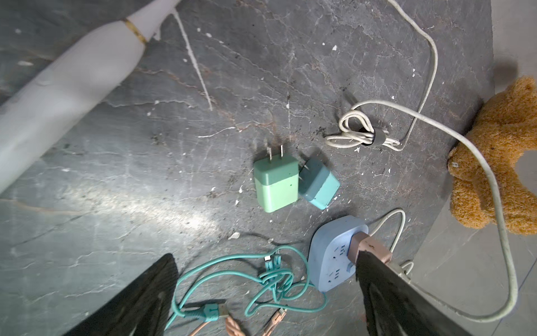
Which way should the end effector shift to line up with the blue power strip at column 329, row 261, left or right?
Right
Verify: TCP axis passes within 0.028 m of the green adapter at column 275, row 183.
Yes
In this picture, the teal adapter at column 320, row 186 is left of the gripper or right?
Right
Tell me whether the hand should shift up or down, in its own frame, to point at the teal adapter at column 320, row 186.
Down
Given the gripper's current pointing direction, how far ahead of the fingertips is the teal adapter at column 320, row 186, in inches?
Roughly 4.4 in
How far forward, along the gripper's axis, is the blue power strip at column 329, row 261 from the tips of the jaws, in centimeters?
Roughly 11.0 cm
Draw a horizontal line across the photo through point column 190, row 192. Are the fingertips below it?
Yes
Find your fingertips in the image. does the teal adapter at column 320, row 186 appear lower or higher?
Higher
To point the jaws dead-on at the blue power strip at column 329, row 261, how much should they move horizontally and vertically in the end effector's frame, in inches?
Right: 3.3 in, down: 5.7 in
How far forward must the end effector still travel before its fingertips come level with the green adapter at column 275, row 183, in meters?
Roughly 0.087 m
